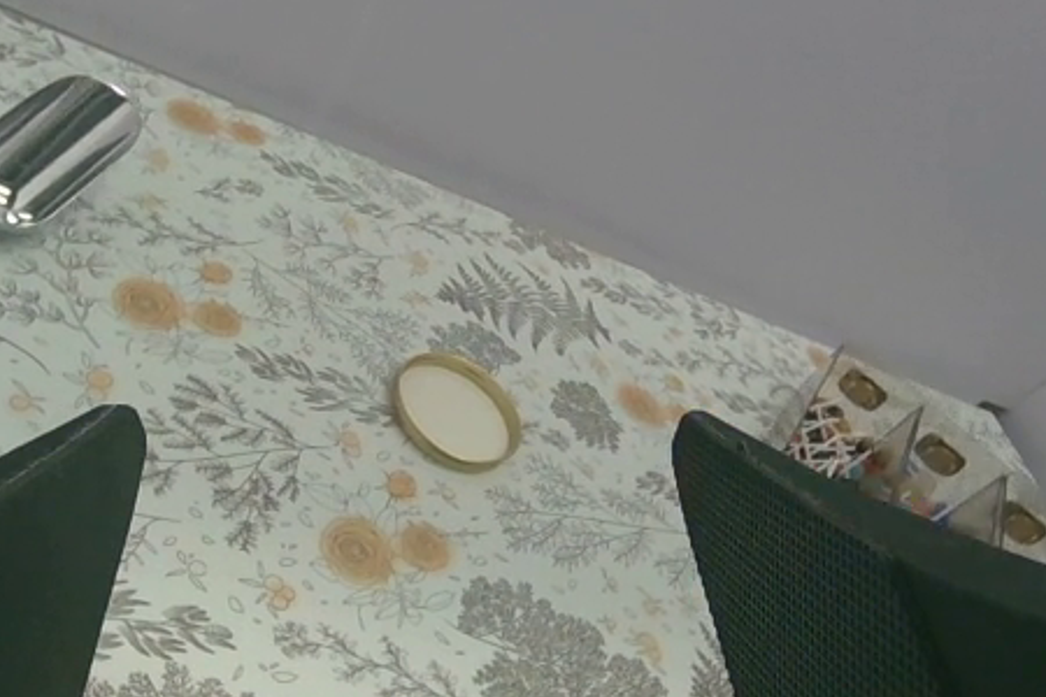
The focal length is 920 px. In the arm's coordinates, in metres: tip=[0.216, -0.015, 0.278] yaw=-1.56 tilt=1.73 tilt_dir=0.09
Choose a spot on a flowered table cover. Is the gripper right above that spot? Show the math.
Flowered table cover: at (377, 658)
Where the gripper would land: below the picture
Gap right in the picture ~ 0.117 m
Gap up in the picture ~ 0.121 m
Picture right, in the arm's axes = (cos(yaw), sin(yaw)) = (cos(-1.56), sin(-1.56)) = (0.011, -1.000)
Picture up, in the arm's axes = (-sin(yaw), cos(yaw)) = (1.000, 0.011)
Move = gap right * picture right + gap up * picture up = 0.117 * (0.011, -1.000) + 0.121 * (1.000, 0.011) = (0.122, -0.116) m
Target = tip + move = (0.216, -0.015) + (0.122, -0.116) = (0.338, -0.131) m
Distance to move = sqrt(0.122**2 + (-0.116)**2) = 0.168 m
Lined up (within 0.02 m)? 0.168 >= 0.02, so no
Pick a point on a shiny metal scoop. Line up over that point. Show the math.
Shiny metal scoop: at (33, 161)
Where the gripper would land: below the picture
Gap right in the picture ~ -0.117 m
Gap up in the picture ~ 0.330 m
Picture right, in the arm's axes = (cos(yaw), sin(yaw)) = (cos(-1.56), sin(-1.56)) = (0.011, -1.000)
Picture up, in the arm's axes = (-sin(yaw), cos(yaw)) = (1.000, 0.011)
Move = gap right * picture right + gap up * picture up = -0.117 * (0.011, -1.000) + 0.330 * (1.000, 0.011) = (0.329, 0.121) m
Target = tip + move = (0.216, -0.015) + (0.329, 0.121) = (0.545, 0.106) m
Distance to move = sqrt(0.329**2 + 0.121**2) = 0.351 m
Lined up to begin with (within 0.02 m)? 0.351 >= 0.02, so no
